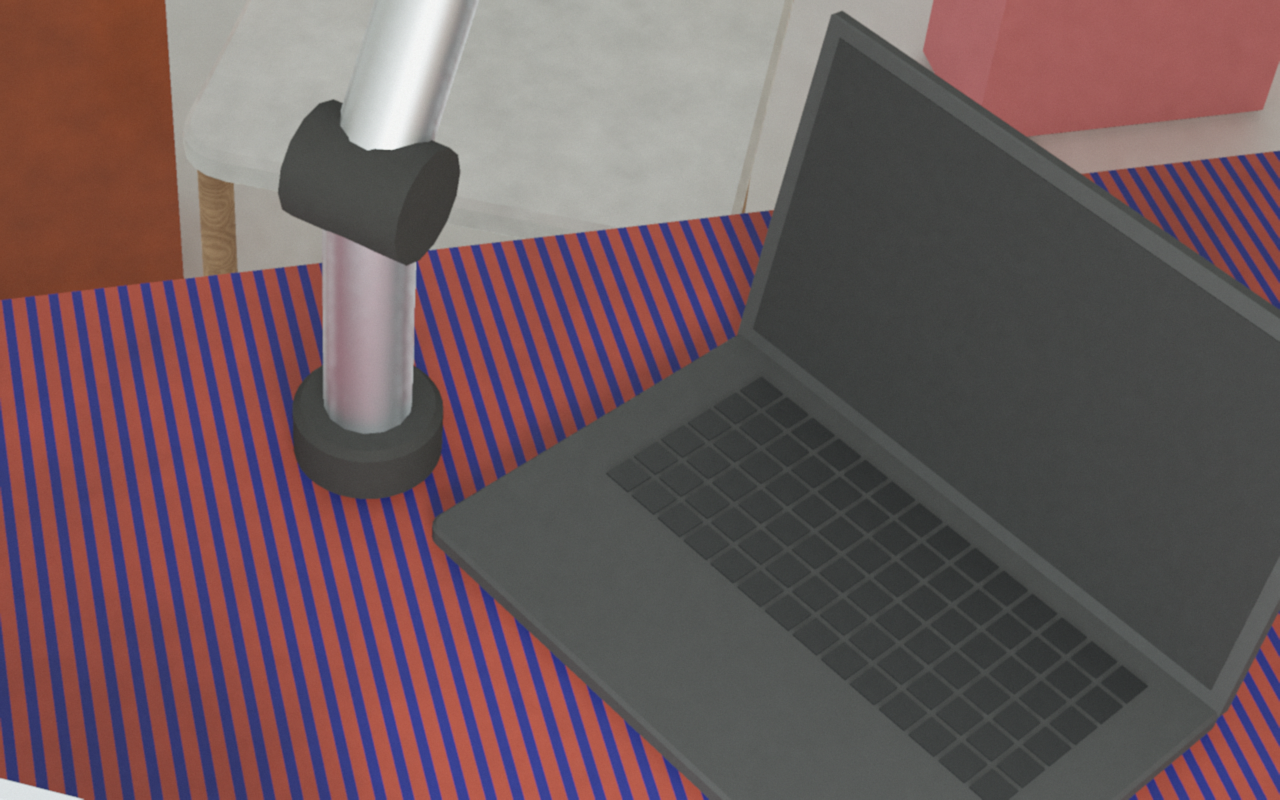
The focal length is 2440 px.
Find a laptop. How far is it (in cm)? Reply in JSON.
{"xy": [920, 482], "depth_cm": 124.3}
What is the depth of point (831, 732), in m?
1.13
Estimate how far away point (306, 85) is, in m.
1.94
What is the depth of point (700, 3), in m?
2.06
